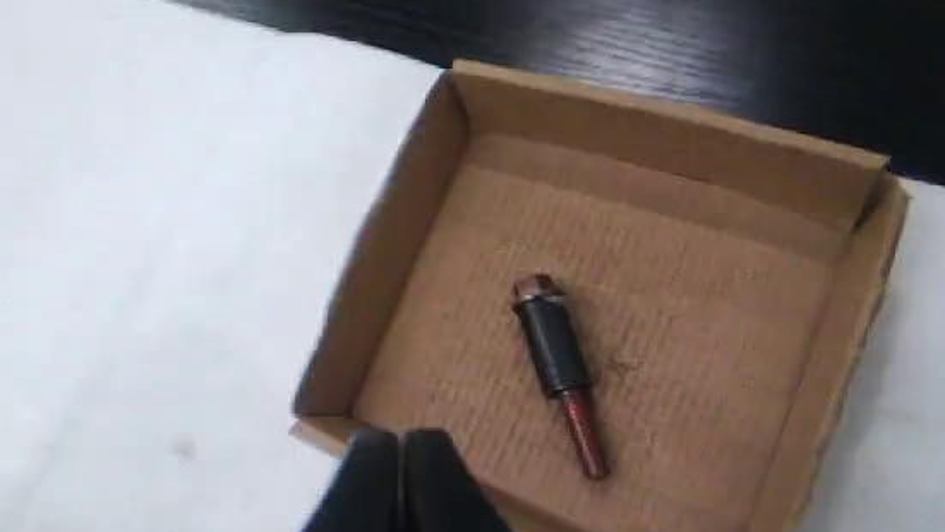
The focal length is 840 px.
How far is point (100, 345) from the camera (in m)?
0.376
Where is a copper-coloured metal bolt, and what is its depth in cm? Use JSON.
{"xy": [541, 311], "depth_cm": 29.9}
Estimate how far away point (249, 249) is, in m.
0.366
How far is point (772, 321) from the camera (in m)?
0.290
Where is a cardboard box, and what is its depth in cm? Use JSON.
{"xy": [716, 247], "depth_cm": 30.3}
